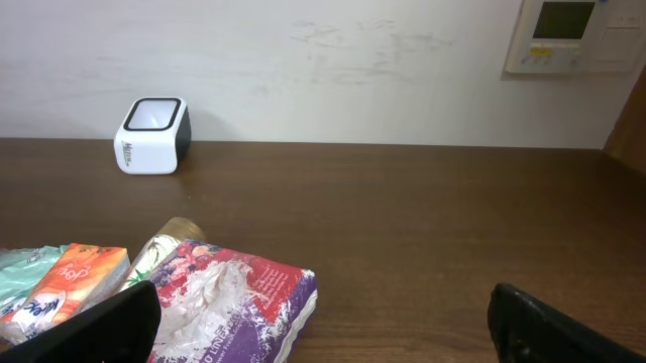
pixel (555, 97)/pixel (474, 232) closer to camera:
pixel (474, 232)
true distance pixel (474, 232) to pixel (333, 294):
21 cm
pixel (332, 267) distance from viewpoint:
34 cm
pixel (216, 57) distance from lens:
55 cm
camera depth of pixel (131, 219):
41 cm
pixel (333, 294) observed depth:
31 cm
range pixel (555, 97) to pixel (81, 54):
85 cm
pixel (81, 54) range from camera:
55 cm
